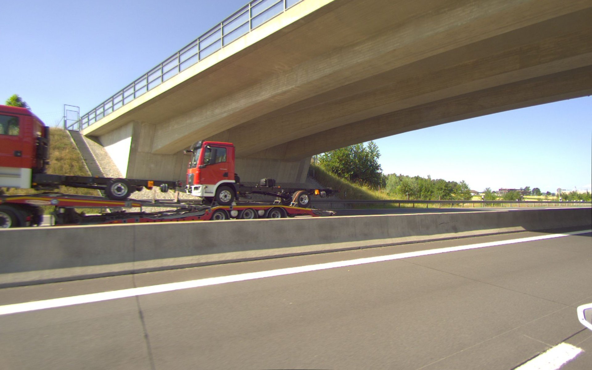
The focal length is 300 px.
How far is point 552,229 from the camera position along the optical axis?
1191 cm

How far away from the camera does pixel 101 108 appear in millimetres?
23685

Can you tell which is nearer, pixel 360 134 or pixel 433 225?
pixel 433 225

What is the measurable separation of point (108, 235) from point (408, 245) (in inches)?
265

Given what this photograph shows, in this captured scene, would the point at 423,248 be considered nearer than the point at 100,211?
Yes

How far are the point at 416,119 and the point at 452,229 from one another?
13045 millimetres

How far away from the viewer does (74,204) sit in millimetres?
9956

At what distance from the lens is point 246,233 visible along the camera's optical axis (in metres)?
6.28

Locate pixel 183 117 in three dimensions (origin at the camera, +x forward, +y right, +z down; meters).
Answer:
(20.09, -7.62, -4.45)

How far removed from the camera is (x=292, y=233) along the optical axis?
6.85 meters

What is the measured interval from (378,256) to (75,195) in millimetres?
9740

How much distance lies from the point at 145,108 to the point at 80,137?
11.2 meters

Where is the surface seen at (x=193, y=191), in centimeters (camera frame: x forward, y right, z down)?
(1249, -431, 17)

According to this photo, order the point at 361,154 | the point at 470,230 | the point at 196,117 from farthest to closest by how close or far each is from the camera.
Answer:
the point at 361,154 → the point at 196,117 → the point at 470,230

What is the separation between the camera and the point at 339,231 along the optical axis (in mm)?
7513

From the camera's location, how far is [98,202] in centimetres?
1034

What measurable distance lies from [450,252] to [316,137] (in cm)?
2032

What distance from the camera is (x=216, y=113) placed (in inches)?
690

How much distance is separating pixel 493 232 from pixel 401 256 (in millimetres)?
5981

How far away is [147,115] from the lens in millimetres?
21674

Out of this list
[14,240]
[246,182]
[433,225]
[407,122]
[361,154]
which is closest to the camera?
[14,240]

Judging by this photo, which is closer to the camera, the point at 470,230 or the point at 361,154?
the point at 470,230

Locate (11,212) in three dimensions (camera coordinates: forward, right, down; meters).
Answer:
(9.18, -8.67, 0.73)
